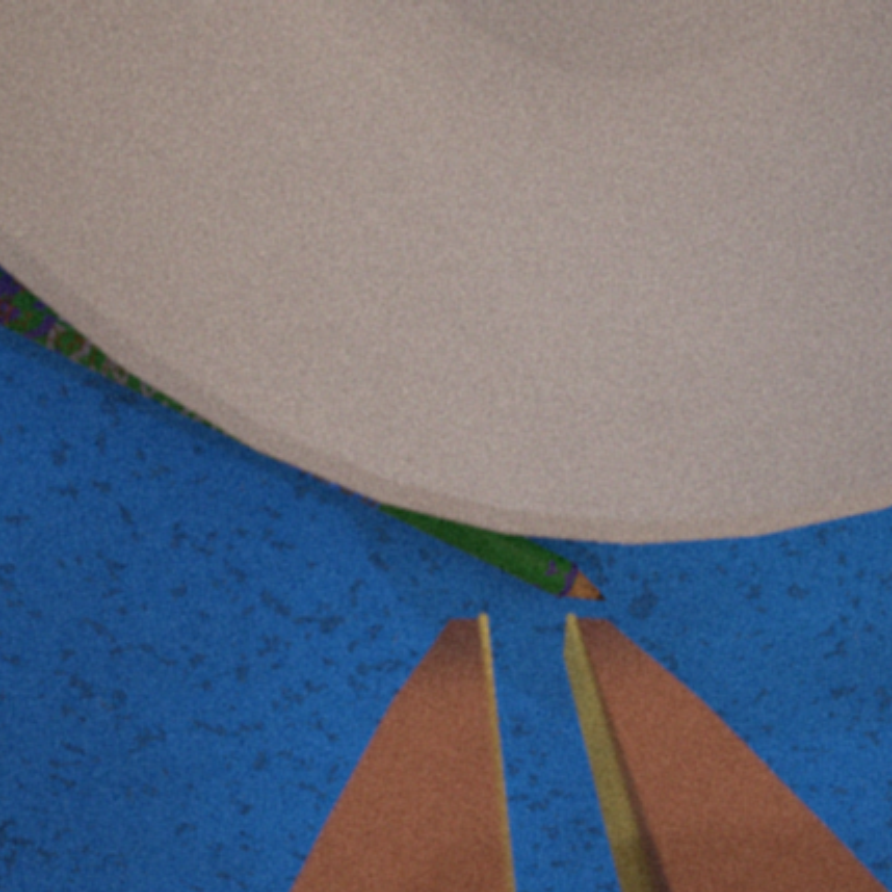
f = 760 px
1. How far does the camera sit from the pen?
about 11.2 cm
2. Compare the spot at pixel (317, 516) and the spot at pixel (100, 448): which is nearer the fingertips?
the spot at pixel (317, 516)
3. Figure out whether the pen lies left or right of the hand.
left
